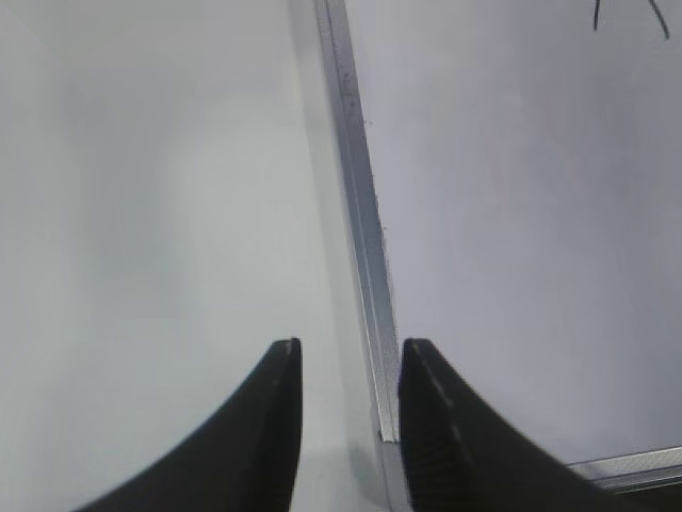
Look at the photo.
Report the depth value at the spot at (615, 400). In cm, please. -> 32.5 centimeters
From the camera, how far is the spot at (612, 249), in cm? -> 33.1 centimeters
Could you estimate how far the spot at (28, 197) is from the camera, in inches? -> 12.8 inches
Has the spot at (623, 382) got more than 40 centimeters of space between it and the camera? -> No
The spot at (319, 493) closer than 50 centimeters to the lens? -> Yes
